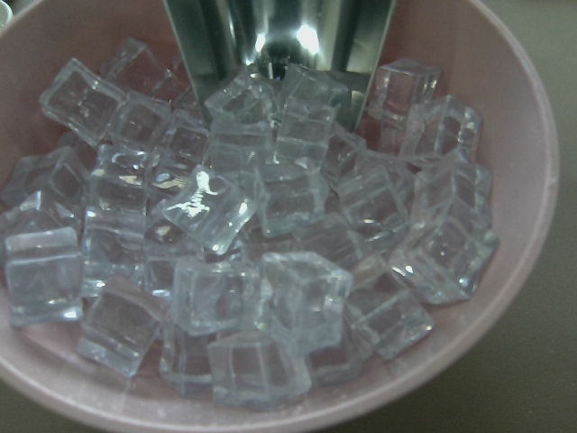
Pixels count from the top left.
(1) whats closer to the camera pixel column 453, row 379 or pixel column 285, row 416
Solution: pixel column 285, row 416
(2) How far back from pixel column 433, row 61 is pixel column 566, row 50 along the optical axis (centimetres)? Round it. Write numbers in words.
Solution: ten centimetres
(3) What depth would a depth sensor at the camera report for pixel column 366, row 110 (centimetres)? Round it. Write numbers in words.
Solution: twenty centimetres
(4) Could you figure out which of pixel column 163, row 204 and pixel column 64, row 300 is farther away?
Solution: pixel column 163, row 204
